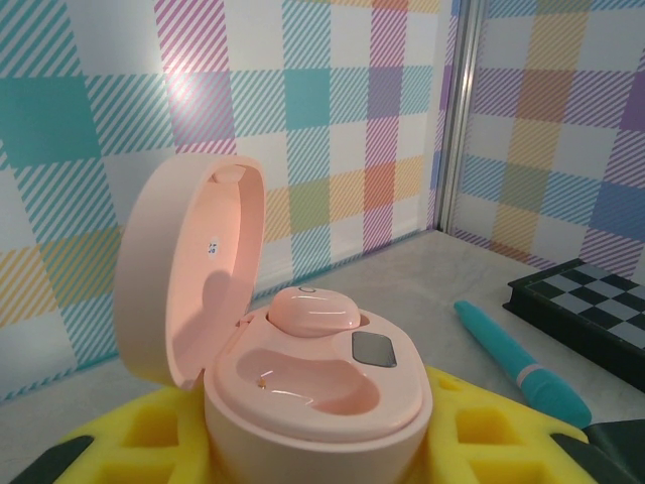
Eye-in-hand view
Using depth, how far is the pink charging case near (361, 393) from the pink earbud near (303, 312) in cm?
2.3 cm
Let me know the length of the pink earbud. [cm]
2.1 cm
